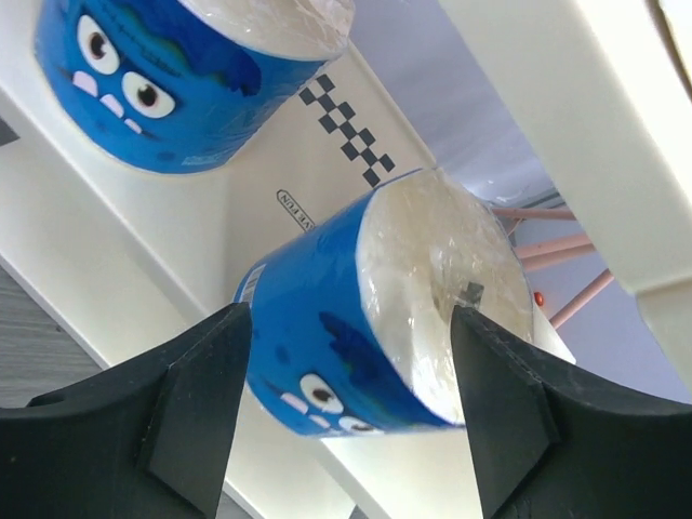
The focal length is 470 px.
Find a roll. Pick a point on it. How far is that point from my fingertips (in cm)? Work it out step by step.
Where the fingertips would meet: pixel (347, 318), depth ≈ 14.9 cm
Roll: pixel (353, 294), depth ≈ 16.3 cm
Ahead = object depth - fingertip depth = 16.3 - 14.9 = 1.4 cm
Right of the fingertips ≈ 0.1 cm
Down from the fingertips ≈ -0.6 cm
Straight-line distance = sqrt(ahead^2 + right^2 + down^2) = sqrt(1.4^2 + 0.1^2 + (-0.6)^2) = 1.5 cm
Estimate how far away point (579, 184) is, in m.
0.10
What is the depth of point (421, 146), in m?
0.38
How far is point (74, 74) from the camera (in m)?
0.20
